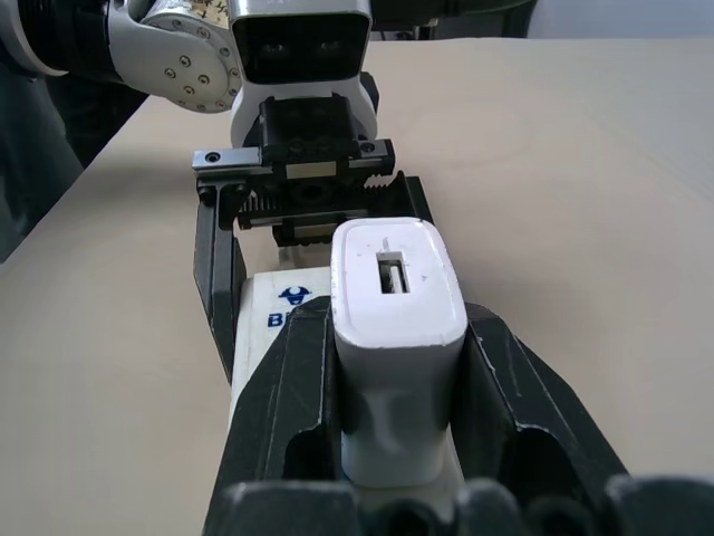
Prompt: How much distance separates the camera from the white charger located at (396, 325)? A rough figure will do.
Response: Maybe 7 cm.

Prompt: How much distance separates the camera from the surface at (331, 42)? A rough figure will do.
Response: Maybe 14 cm.

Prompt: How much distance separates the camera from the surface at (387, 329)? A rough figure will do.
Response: Maybe 7 cm.

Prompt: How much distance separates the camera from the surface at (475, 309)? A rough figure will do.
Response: Maybe 9 cm.

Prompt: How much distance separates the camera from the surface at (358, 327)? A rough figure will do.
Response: Maybe 7 cm.

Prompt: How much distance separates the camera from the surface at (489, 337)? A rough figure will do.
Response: Maybe 8 cm.

